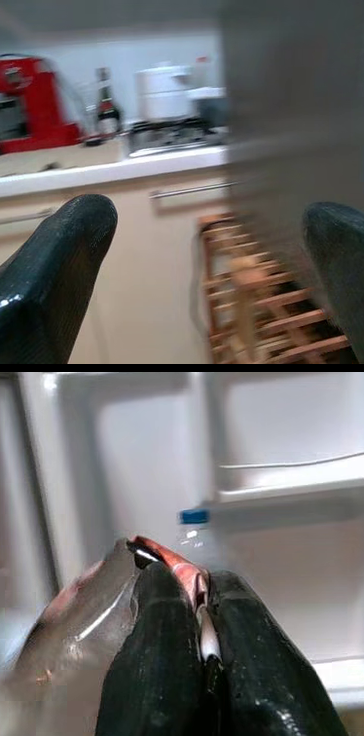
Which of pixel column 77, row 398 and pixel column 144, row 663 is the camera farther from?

pixel column 77, row 398

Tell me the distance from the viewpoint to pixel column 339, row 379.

391 millimetres

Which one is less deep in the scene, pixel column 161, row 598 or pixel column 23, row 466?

pixel column 161, row 598

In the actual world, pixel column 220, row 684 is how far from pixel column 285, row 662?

11 millimetres

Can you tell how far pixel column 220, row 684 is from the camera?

62 millimetres

